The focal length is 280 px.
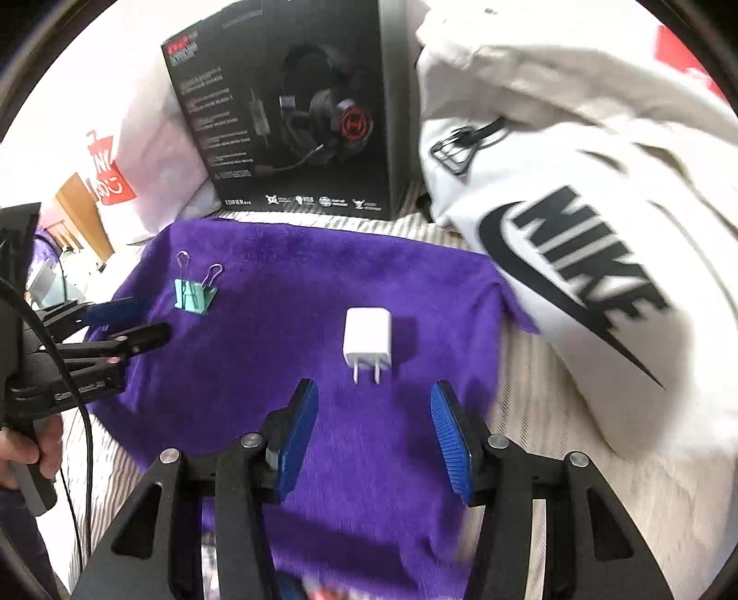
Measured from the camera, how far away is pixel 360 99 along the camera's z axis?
0.538 ft

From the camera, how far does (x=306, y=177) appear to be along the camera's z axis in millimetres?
236

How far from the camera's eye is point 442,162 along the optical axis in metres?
0.175

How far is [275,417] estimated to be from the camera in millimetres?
88

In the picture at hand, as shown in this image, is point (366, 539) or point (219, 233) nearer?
point (366, 539)

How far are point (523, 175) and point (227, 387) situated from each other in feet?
0.761

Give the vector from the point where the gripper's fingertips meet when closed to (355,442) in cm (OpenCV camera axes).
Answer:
(-1.2, 3.8, 2.4)

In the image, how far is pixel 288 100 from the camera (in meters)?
0.171

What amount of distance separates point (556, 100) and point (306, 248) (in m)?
0.200

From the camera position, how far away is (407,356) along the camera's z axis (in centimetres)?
18.0

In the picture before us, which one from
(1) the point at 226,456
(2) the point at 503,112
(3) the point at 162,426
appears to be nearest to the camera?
(1) the point at 226,456

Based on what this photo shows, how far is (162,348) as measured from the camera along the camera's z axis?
19.6cm

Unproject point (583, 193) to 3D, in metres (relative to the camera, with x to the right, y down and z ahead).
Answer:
(0.103, -0.060, 0.103)

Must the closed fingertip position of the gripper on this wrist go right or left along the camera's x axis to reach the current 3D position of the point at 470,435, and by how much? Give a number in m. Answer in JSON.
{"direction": "right", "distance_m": 0.029}

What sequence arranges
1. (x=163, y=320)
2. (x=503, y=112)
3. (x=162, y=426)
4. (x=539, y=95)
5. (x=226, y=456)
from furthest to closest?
(x=163, y=320)
(x=162, y=426)
(x=503, y=112)
(x=539, y=95)
(x=226, y=456)

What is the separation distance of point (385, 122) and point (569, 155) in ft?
0.430

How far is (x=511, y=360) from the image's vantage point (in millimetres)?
177

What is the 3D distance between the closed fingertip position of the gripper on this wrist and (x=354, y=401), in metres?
0.044

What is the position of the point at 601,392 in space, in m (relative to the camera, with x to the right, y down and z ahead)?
(0.133, 0.046, 0.123)

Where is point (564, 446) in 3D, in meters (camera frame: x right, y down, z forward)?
(0.122, 0.086, 0.140)

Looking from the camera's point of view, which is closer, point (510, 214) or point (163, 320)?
point (510, 214)

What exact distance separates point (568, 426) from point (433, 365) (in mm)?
105

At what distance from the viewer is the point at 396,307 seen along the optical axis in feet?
0.652

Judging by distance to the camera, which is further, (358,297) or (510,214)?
(358,297)

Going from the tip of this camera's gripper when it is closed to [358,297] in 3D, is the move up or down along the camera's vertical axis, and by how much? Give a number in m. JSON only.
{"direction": "up", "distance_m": 0.048}

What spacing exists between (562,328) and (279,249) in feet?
0.693

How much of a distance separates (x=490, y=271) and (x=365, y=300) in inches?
3.52
